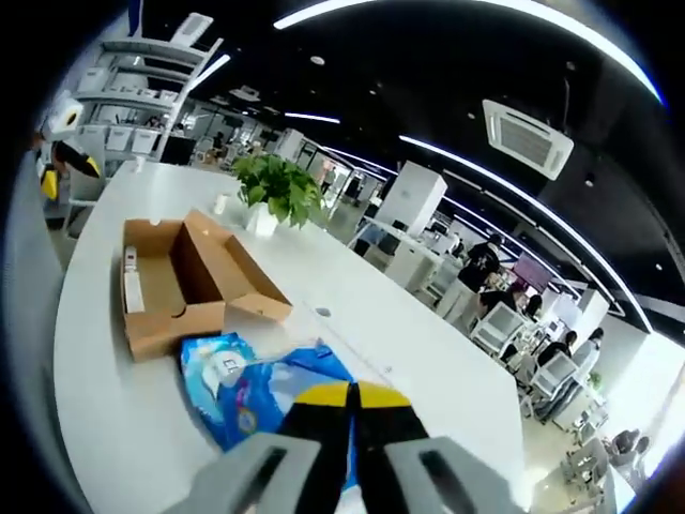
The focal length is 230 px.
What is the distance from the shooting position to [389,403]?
0.086 meters

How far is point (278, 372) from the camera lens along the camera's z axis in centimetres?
13.2

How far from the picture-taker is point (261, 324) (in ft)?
1.324

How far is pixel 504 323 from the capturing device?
2.074m

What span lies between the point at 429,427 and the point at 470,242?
6604mm

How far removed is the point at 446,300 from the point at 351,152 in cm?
509.6

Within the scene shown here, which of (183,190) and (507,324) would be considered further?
(507,324)

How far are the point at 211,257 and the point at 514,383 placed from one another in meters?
1.123

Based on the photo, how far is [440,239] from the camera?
5.399 meters

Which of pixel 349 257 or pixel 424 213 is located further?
pixel 424 213

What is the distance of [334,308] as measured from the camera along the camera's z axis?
23.60 inches

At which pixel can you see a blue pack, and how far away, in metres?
(293, 387), 0.121 metres

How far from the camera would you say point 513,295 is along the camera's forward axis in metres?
2.209

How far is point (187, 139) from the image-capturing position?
5.851 feet

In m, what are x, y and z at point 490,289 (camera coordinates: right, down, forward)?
(1.686, 0.168, 2.385)

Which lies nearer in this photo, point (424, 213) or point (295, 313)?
point (295, 313)

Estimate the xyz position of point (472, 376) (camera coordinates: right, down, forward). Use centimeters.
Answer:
(39.1, 32.8, 60.9)

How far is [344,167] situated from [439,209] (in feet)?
9.812
